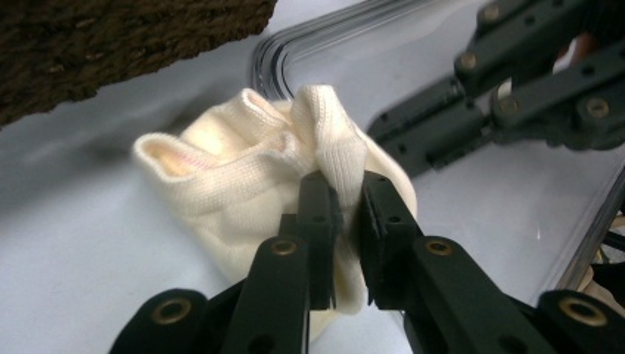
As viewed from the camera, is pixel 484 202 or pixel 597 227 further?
pixel 597 227

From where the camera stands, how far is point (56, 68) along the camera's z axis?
0.309ft

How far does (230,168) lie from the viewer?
0.089 meters

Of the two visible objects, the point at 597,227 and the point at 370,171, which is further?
the point at 597,227

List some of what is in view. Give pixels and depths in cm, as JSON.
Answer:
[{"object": "cloth", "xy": [243, 161], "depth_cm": 9.1}]

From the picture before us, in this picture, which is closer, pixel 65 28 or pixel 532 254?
pixel 65 28

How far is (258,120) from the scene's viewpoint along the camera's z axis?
0.099 meters

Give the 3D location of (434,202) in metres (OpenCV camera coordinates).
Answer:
(0.062, 0.013, 0.164)

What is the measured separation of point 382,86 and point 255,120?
0.319 ft

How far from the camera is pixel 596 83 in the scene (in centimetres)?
9.6

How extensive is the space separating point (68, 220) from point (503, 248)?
0.199 meters

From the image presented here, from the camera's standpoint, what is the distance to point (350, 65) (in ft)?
0.550

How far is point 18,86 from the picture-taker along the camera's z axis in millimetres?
91

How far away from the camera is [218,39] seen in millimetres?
131

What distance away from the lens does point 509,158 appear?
0.649ft

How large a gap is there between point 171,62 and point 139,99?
0.019 meters

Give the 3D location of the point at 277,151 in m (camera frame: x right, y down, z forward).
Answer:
(-0.010, -0.008, 0.095)
